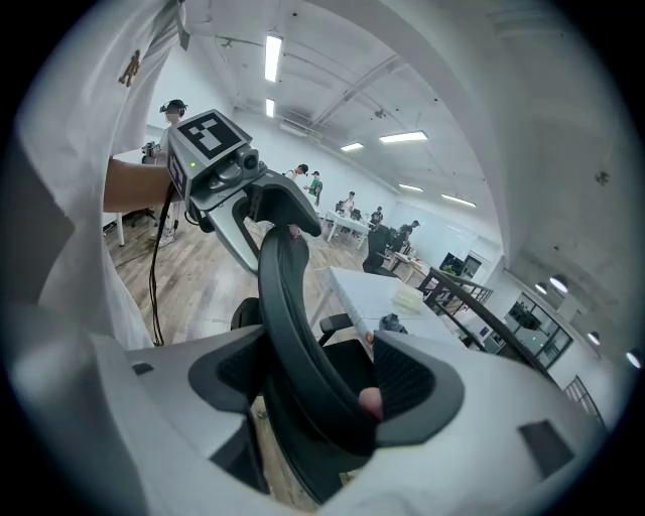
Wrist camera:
Q: Tell me how far into the scene the surface at (x=320, y=123) sits, measured from the camera. I need it in feet.
A: 13.0 ft
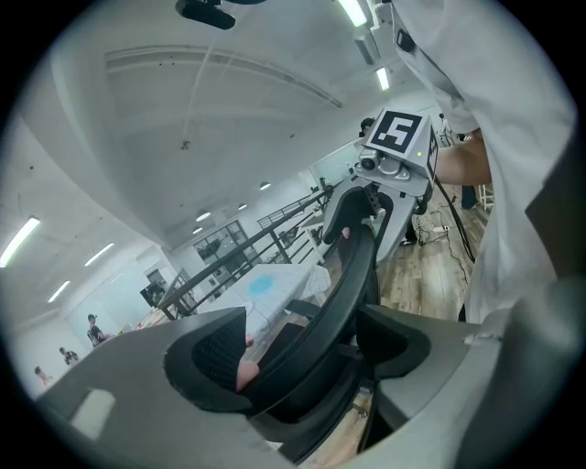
Q: Tell me how far into the scene the desk located at (x=283, y=288) sits, measured from the camera. I need it in feet.
A: 2.6 ft
